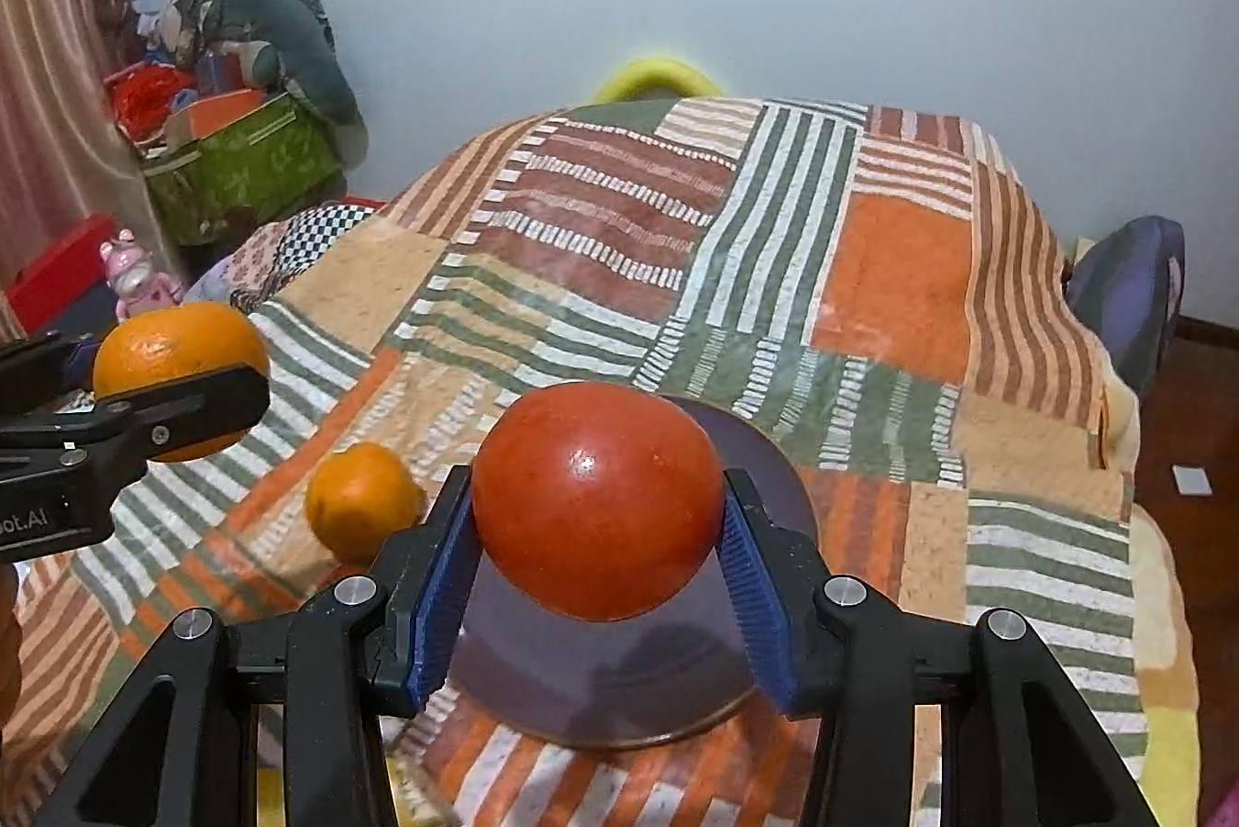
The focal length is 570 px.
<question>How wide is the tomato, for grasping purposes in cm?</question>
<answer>4.7 centimeters</answer>
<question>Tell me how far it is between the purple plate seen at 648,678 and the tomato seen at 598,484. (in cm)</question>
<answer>16.9 centimeters</answer>
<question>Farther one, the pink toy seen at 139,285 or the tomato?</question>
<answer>the pink toy</answer>
